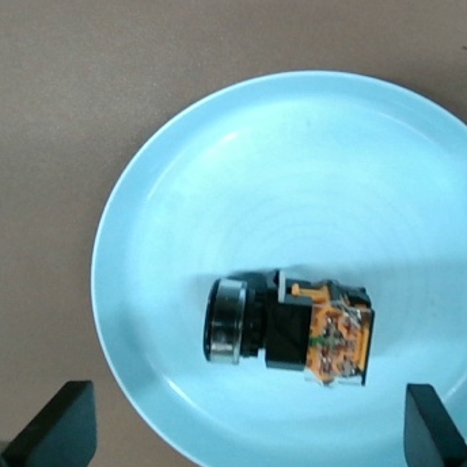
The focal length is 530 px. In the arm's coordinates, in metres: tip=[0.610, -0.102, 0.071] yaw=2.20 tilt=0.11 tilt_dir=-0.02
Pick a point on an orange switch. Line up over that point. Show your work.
Orange switch: at (289, 333)
Spot straight below the gripper: (264, 348)
Offset right in the image ≈ 0.011 m
Offset up in the image ≈ 0.006 m
Image right, in the arm's axes = (cos(yaw), sin(yaw)) = (cos(2.20), sin(2.20)) = (-0.589, 0.808)
Image up, in the arm's axes = (-sin(yaw), cos(yaw)) = (-0.808, -0.589)
Move = offset right × image right + offset up × image up = 0.011 × (-0.589, 0.808) + 0.006 × (-0.808, -0.589) = (-0.011, 0.005) m
Target = tip + move = (0.610, -0.102) + (-0.011, 0.005) = (0.599, -0.097) m
Length of the move = √((-0.011)² + 0.005²) = 0.012 m
Lined up already (within 0.02 m)? 0.012 < 0.02, so yes
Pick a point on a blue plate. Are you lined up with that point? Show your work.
Blue plate: at (251, 169)
Spot straight below the gripper: (264, 348)
Offset right in the image ≈ -0.005 m
Offset up in the image ≈ 0.069 m
Image right, in the arm's axes = (cos(yaw), sin(yaw)) = (cos(2.20), sin(2.20)) = (-0.589, 0.808)
Image up, in the arm's axes = (-sin(yaw), cos(yaw)) = (-0.808, -0.589)
Move = offset right × image right + offset up × image up = -0.005 × (-0.589, 0.808) + 0.069 × (-0.808, -0.589) = (-0.053, -0.045) m
Target = tip + move = (0.610, -0.102) + (-0.053, -0.045) = (0.557, -0.147) m
Length of the move = √((-0.053)² + (-0.045)²) = 0.070 m
Lined up (within 0.02 m)? 0.070 ≥ 0.02, so no
